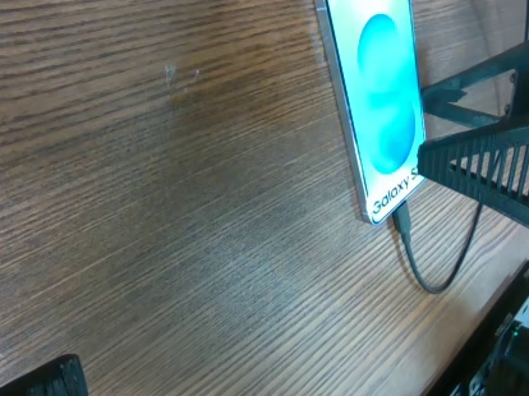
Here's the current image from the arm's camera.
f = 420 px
Can you confirm the jaws are lined up with the phone to within 40 millimetres? Reply YES or NO.

NO

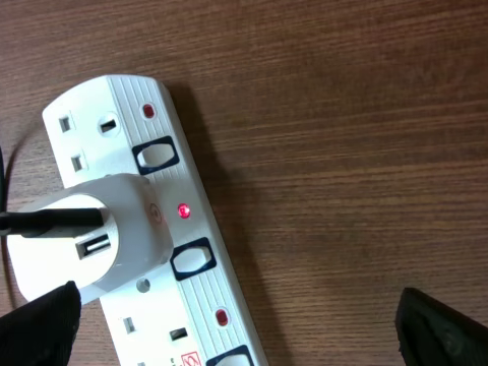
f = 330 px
Can you confirm the jaws are lined up with the white adapter seen at (101, 258) to within 22 millimetres? Reply YES or NO.

NO

